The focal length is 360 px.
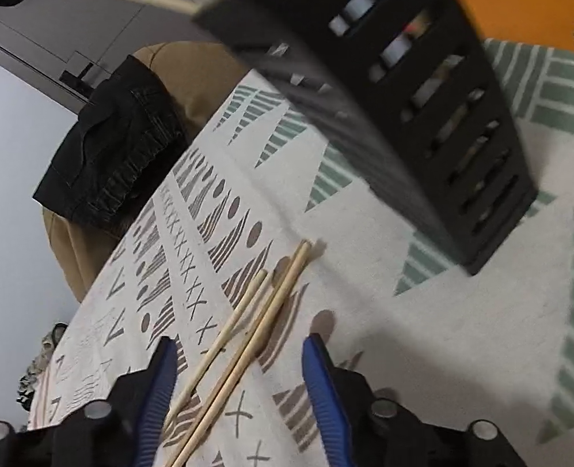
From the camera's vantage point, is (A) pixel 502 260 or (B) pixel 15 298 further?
(B) pixel 15 298

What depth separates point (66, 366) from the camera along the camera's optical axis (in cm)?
39.6

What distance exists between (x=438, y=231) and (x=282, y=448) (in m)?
0.11

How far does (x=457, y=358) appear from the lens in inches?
4.32

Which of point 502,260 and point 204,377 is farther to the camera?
point 204,377

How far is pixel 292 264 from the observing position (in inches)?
7.19

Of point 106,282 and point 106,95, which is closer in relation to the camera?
point 106,282

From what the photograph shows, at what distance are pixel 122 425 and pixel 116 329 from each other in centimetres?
28.4

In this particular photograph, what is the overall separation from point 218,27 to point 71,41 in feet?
5.34

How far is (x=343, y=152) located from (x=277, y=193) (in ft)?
0.33

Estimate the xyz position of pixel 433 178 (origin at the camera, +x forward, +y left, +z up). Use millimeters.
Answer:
(92, -41, 15)

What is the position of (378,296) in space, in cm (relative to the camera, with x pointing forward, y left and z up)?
(14.7, -4.0, -2.6)

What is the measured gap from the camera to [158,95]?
0.50m

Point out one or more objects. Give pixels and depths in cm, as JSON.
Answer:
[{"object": "patterned tablecloth", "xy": [496, 376], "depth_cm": 9.6}, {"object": "black slotted utensil holder", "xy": [410, 87], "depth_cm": 7.5}]

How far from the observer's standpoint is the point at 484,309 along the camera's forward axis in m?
0.11

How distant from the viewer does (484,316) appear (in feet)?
0.36

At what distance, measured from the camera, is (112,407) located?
0.07 metres

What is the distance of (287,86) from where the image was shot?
4.34 inches
